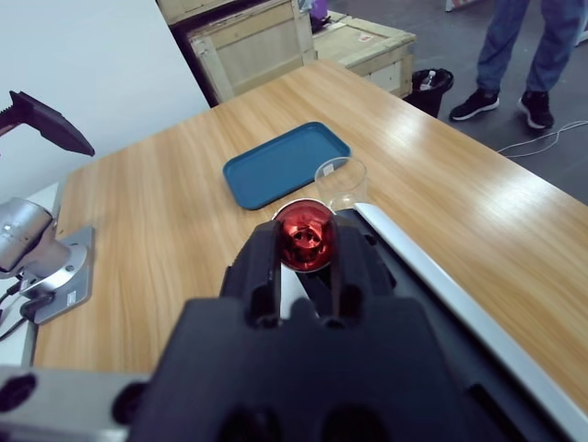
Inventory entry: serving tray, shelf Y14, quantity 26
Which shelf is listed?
Shelf Y14

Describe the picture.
A dark gripper holds a shiny red round object over a wooden table with a blue tray and a clear glass, while part of another robot arm is at the left and a person stands in the background near wooden crates.

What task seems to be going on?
A robot gripper is holding a shiny red capsule-like object above a wooden table.

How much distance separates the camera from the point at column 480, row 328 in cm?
10.9

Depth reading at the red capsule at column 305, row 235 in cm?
11.5

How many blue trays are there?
One blue tray

